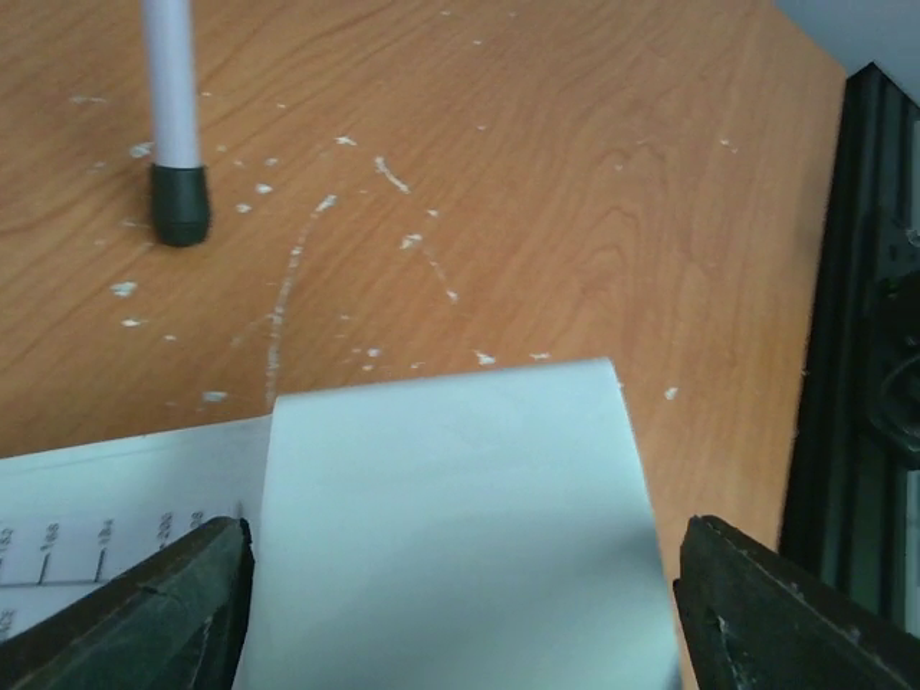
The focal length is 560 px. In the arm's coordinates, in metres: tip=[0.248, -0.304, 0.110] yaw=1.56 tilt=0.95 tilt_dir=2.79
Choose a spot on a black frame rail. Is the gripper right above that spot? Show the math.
Black frame rail: at (864, 360)
Spot straight below the gripper: (463, 552)
Gap right in the image: about 0.301 m
Gap up in the image: about 0.125 m
Image right, in the arm's axes = (cos(yaw), sin(yaw)) = (cos(1.56), sin(1.56)) = (0.011, 1.000)
Image up, in the arm's axes = (-sin(yaw), cos(yaw)) = (-1.000, 0.011)
Move = gap right * image right + gap up * image up = 0.301 * (0.011, 1.000) + 0.125 * (-1.000, 0.011) = (-0.122, 0.302) m
Goal = tip + move = (0.248, -0.304) + (-0.122, 0.302) = (0.126, -0.002) m
Distance to move = sqrt((-0.122)^2 + 0.302^2) = 0.326 m
Lined up (within 0.02 m)? 0.326 >= 0.02, so no
